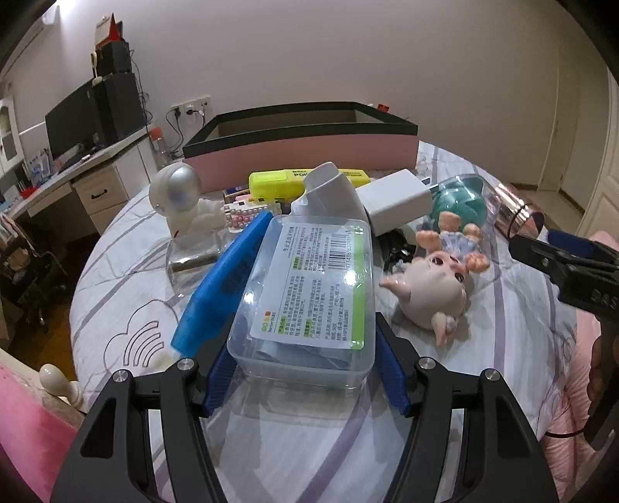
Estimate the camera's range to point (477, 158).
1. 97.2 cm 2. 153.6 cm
2.

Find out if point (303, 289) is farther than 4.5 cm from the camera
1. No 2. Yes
2.

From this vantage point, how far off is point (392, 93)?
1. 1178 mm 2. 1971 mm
1.

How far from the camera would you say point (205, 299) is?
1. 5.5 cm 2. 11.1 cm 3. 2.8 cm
2.

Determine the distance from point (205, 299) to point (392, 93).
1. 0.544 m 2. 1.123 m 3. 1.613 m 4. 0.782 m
3.

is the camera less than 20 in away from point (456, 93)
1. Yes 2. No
2.

